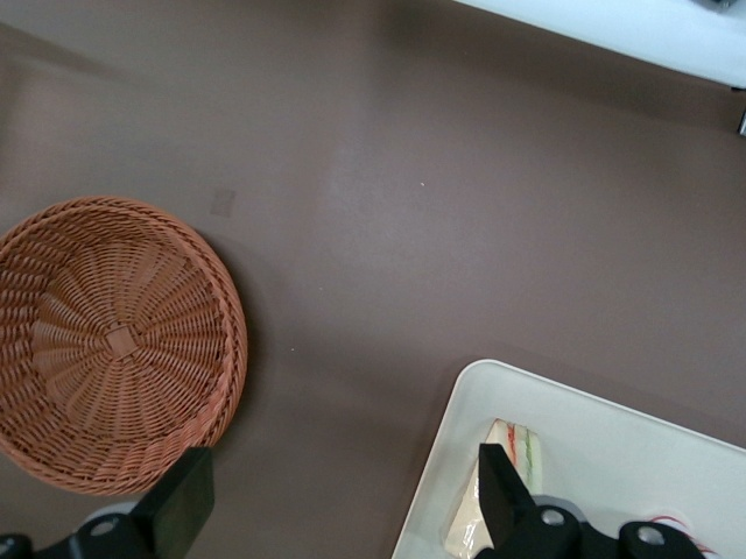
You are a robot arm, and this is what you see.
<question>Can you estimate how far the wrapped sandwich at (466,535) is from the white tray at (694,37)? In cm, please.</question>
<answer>55.7 cm</answer>
